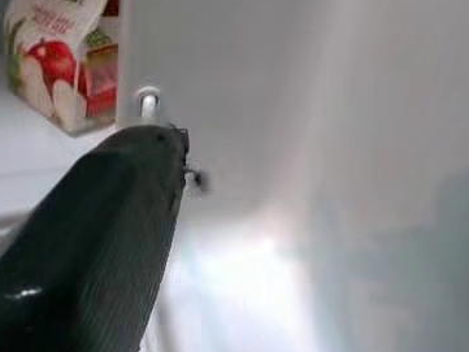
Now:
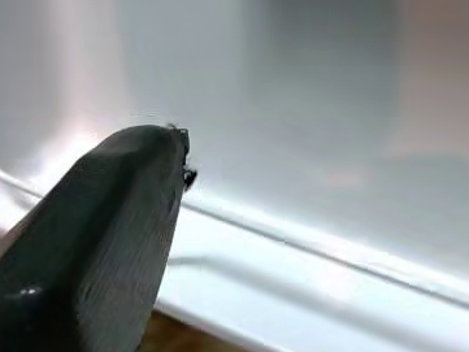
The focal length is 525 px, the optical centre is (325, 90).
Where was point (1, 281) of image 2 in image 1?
on the gripper
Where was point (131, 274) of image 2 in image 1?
on the gripper
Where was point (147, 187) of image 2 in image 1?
on the gripper
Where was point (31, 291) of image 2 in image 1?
on the gripper
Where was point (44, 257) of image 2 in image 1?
on the gripper
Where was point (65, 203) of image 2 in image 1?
on the gripper
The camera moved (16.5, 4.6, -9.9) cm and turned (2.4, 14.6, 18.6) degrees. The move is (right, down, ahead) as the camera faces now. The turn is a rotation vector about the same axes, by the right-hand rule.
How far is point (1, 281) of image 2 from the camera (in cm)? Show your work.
Same point in image 1: it moves with the camera, so can't triangulate
Depth ≈ 5.8 cm
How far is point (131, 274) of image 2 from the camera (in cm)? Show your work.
Same point in image 1: it moves with the camera, so can't triangulate
Depth ≈ 7.3 cm
